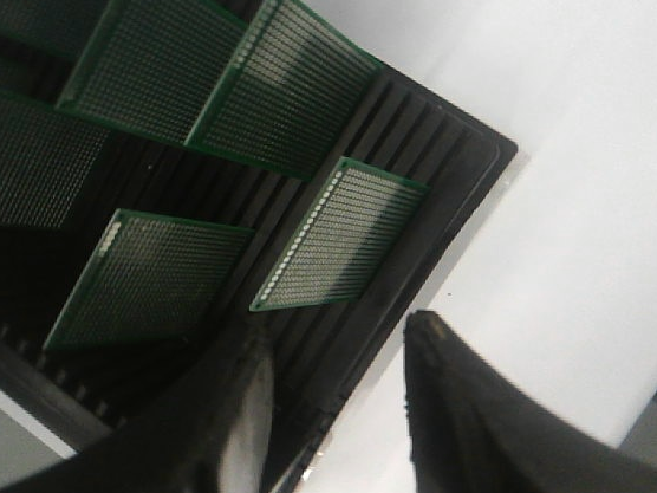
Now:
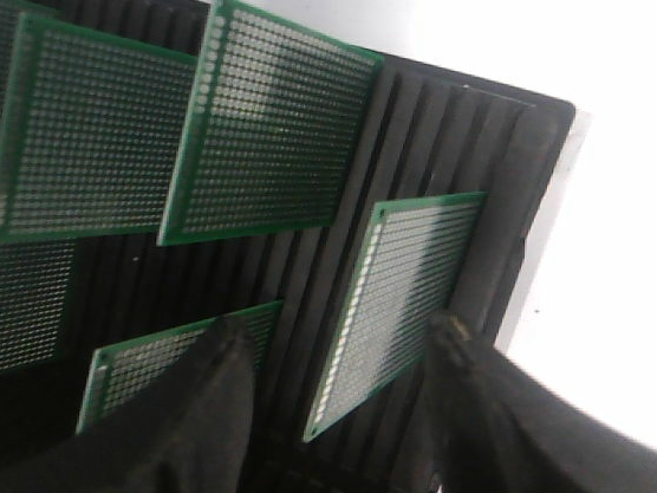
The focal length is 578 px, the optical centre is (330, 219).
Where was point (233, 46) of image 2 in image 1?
[276, 22]
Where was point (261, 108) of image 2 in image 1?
[283, 73]
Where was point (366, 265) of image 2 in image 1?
[324, 198]
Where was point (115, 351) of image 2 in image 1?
[129, 215]
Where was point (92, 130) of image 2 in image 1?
[155, 52]
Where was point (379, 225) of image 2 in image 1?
[340, 172]
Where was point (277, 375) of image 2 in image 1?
[234, 286]
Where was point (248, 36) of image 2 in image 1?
[289, 19]
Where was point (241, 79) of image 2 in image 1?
[275, 47]
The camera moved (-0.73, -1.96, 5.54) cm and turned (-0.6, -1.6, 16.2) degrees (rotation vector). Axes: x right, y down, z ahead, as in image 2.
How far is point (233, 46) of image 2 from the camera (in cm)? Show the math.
In image 1: (276, 22)
Lens distortion: small
Corrected for the turn = (276, 22) rotated by (0.6, 1.6, -16.2) degrees = (238, 37)
Disparity in y = 37 − 46 = -9 px, too small to triangulate
Depth ≈ 14.0 cm
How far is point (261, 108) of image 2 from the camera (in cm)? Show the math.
In image 1: (283, 73)
Lens distortion: small
Corrected for the turn = (283, 73) rotated by (0.6, 1.6, -16.2) degrees = (259, 84)
Disparity in y = 84 − 108 = -24 px
Pixels from centre = 84 − 219 = -135 px
Depth = (focal length × move down − pixels from centre × move ahead) / disparity = (578 × (-1.96) − (-135) × 5.54) / (-24) = (-1132.88 − (-747.9)) / (-24) = -384.98 / (-24) = 16.0 cm
